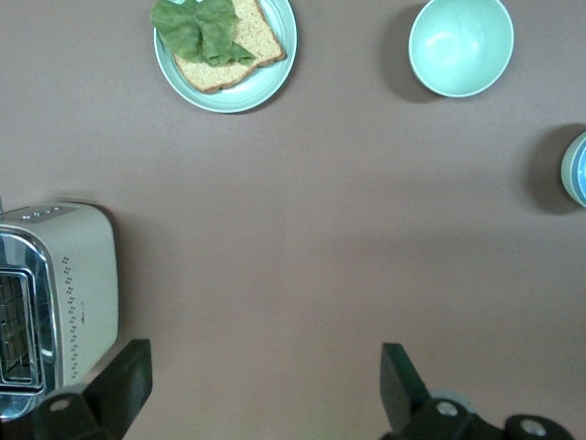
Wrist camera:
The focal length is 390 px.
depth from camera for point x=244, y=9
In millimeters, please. Maybe 528 millimeters.
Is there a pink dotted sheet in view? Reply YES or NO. NO
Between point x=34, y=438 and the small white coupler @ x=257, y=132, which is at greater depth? This image doesn't seem to have a small white coupler in it.
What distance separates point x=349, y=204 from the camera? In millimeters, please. About 601 millimeters from the camera.
